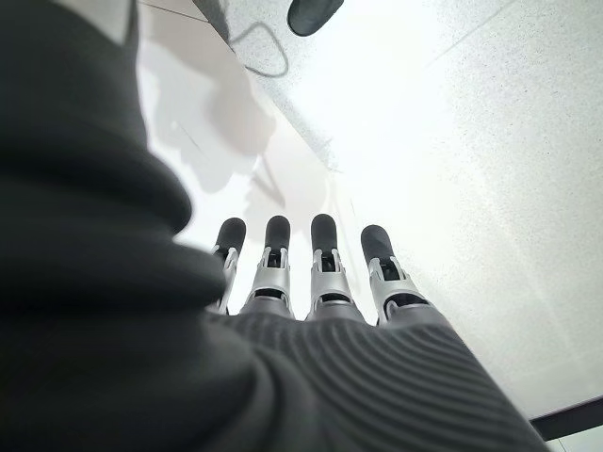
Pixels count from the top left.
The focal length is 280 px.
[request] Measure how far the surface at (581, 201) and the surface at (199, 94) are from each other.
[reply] Roughly 0.819m.
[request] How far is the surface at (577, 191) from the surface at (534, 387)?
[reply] Roughly 0.745m.
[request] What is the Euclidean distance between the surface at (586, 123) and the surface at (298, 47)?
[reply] Roughly 0.576m.
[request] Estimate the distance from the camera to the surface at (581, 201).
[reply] Roughly 0.604m.
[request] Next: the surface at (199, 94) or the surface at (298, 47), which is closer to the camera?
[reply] The surface at (199, 94).
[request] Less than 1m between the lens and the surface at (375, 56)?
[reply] Yes.
